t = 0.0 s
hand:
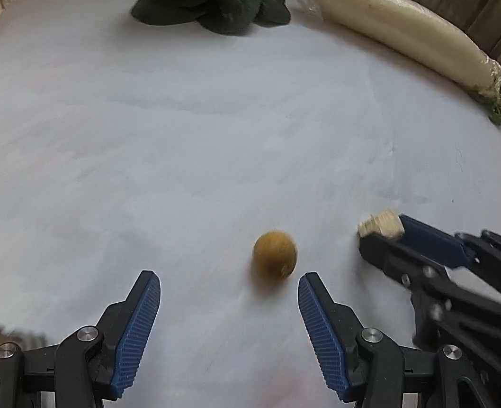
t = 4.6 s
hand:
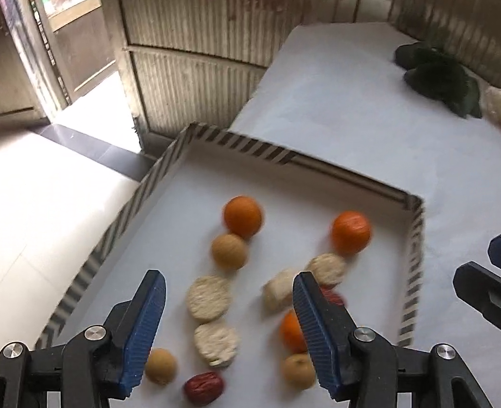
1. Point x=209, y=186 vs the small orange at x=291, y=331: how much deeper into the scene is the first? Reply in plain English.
Close to 8.6 cm.
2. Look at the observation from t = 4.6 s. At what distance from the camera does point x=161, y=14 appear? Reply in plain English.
73.7 cm.
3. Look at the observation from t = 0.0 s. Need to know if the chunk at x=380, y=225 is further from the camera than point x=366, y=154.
Nope
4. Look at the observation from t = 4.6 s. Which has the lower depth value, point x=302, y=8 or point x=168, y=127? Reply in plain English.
That would be point x=302, y=8.
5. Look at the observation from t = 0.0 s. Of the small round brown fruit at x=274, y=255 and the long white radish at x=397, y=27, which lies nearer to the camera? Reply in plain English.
The small round brown fruit is closest.
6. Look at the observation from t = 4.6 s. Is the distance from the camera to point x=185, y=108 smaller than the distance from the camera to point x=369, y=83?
Nope
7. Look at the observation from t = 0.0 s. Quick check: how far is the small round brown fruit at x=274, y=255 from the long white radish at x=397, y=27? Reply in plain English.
roughly 28.5 cm
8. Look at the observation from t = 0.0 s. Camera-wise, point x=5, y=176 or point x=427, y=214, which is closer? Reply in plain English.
I'd say point x=5, y=176.
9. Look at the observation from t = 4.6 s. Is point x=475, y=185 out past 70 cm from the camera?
Nope
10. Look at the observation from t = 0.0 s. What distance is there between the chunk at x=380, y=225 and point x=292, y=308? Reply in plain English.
That's roughly 6.7 cm.
